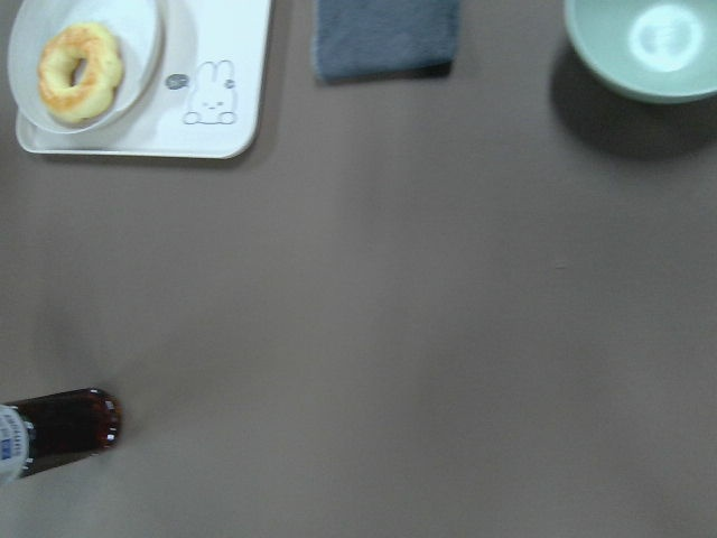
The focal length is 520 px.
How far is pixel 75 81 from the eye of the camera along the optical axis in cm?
55.4

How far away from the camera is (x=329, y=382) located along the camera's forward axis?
436mm

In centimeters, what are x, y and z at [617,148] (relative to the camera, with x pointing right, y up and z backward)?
(18.8, 8.6, -37.7)

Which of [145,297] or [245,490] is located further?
[145,297]

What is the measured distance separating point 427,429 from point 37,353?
423mm

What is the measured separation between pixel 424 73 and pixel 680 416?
32.0 centimetres

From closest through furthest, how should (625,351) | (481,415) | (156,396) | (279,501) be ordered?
1. (625,351)
2. (481,415)
3. (279,501)
4. (156,396)

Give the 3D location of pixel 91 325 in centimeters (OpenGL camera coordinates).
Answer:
(-27.4, -6.0, -52.9)

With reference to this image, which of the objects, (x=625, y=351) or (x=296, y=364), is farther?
(x=296, y=364)

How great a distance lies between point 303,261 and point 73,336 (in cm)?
27.1

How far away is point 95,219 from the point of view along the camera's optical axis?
540 millimetres

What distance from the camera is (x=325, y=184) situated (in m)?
0.454

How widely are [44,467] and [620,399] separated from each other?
466mm

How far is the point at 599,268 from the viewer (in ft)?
1.227

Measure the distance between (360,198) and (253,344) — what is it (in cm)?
16.1

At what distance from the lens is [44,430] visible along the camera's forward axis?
0.439m

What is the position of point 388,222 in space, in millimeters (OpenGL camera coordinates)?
(24, 37, -431)

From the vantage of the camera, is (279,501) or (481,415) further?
(279,501)

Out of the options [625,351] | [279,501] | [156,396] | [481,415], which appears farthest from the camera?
[156,396]

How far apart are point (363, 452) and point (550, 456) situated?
14.3 cm

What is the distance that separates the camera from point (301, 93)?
470mm

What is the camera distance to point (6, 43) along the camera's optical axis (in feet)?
2.014

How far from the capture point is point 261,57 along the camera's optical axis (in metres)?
0.486
